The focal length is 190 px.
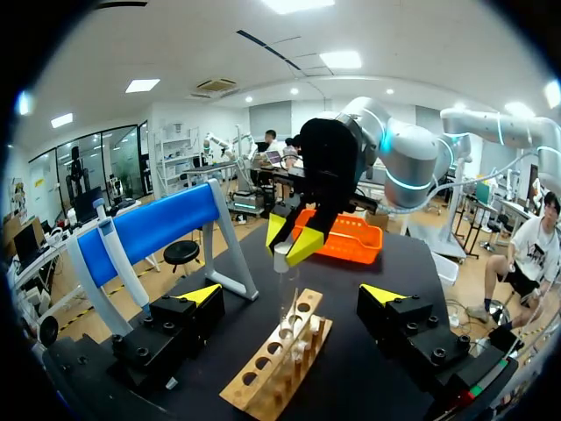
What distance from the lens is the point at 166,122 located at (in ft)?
11.281

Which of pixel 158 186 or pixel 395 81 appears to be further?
pixel 158 186

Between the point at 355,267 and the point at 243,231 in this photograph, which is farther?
the point at 243,231

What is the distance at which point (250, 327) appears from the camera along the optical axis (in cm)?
33.0

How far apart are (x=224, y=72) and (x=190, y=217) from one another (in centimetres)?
365.7

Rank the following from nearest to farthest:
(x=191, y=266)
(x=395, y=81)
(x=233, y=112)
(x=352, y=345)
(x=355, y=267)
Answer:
1. (x=352, y=345)
2. (x=355, y=267)
3. (x=191, y=266)
4. (x=395, y=81)
5. (x=233, y=112)

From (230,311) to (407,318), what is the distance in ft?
1.305

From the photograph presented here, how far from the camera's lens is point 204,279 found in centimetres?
45.6

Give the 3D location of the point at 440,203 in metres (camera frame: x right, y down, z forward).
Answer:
(3.849, -0.380, 3.568)

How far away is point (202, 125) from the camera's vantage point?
4.411 m

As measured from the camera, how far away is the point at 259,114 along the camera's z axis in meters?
5.595

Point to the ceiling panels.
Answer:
(341, 60)

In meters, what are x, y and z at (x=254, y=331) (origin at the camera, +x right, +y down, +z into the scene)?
(-0.069, 0.227, 0.320)

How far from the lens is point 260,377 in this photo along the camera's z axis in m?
0.168

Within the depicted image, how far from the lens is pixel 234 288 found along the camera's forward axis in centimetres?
41.8

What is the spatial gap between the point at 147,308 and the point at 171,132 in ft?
15.814

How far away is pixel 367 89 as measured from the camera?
10.847 feet

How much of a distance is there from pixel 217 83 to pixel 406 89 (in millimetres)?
4028
